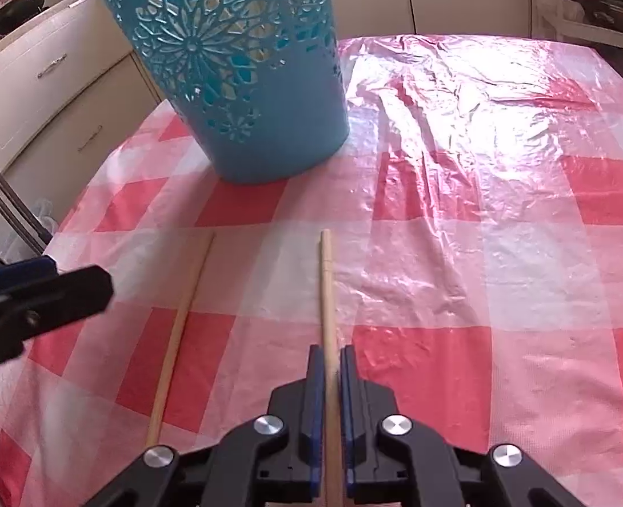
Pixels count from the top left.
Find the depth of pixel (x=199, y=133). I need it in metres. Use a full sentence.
From where the picture was taken, pixel (x=199, y=133) is about 0.195m away.
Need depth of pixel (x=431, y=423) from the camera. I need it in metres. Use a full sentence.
Measured from the camera, pixel (x=431, y=423) is 0.104m away.
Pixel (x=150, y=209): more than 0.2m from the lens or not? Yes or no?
Yes.
